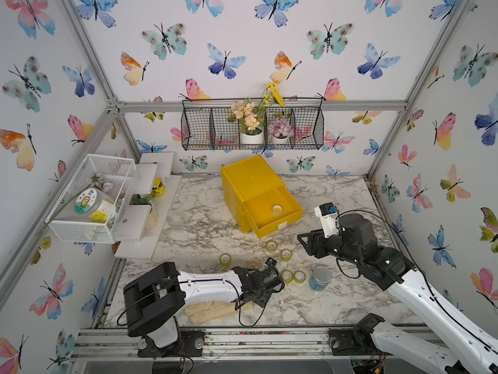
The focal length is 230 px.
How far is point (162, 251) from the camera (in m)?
0.967
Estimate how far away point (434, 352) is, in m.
0.506
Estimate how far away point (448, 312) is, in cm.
43.3
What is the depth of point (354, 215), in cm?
57.0
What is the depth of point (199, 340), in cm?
75.7
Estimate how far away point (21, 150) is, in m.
0.602
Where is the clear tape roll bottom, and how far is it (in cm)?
(277, 209), 90.0 cm
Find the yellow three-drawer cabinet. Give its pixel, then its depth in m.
(258, 198), 0.855 m
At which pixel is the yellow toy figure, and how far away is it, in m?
(159, 189), 1.094 m
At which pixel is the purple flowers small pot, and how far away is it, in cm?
(279, 129), 89.2 cm
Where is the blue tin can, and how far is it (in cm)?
(320, 278), 81.2 cm
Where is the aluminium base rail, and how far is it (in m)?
(109, 343), 0.766 m
